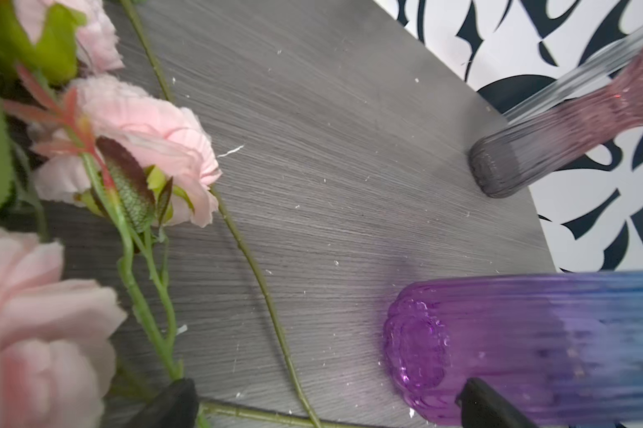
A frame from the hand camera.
Which way, left or right in the image, would the pink ruffled bloom at [18, 357] be shoved if the stem at [213, 407] were pushed straight into it?
(a) right
(b) left
Answer: b
If a line-scan sensor read this frame column by column starting from the right edge, which would it capture first, the pink ruffled bloom at [18, 357] or the stem at [213, 407]?
(a) the pink ruffled bloom
(b) the stem
Answer: b
Suppose a depth sensor read the stem at [213, 407] as exactly as far away as the pink ruffled bloom at [18, 357], and the reading for the pink ruffled bloom at [18, 357] was accurate. Was the reading for the stem at [213, 407] too high or too low?
(a) too low
(b) too high
Answer: a
